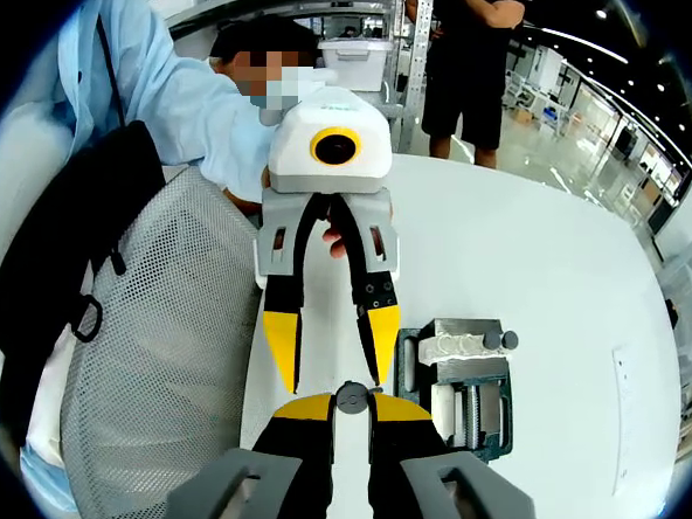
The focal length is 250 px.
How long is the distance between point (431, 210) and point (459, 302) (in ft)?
0.54

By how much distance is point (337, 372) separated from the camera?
0.23 metres

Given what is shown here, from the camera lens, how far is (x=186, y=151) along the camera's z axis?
0.659 ft

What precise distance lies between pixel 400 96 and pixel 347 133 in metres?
1.00

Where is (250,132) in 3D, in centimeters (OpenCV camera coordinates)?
(-9.0, -12.0, 19.8)

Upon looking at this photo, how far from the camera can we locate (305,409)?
3.29 inches

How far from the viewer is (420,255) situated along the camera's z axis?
1.052 ft

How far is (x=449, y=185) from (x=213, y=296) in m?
0.43

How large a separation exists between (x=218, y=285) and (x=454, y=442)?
11.70 inches

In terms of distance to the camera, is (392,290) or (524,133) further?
(524,133)

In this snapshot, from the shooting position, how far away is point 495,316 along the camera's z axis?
0.27 meters

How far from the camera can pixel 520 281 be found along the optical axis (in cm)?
29.7

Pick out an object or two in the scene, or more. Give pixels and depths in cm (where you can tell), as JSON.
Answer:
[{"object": "mesh chair", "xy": [152, 361]}, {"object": "stopper", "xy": [350, 396], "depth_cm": 11.1}]

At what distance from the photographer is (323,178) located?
0.15 metres

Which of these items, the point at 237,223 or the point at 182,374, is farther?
the point at 237,223

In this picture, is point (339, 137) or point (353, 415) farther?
point (353, 415)

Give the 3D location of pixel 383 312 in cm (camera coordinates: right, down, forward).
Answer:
(2.3, 3.2, 14.5)

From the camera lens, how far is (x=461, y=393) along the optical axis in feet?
0.63
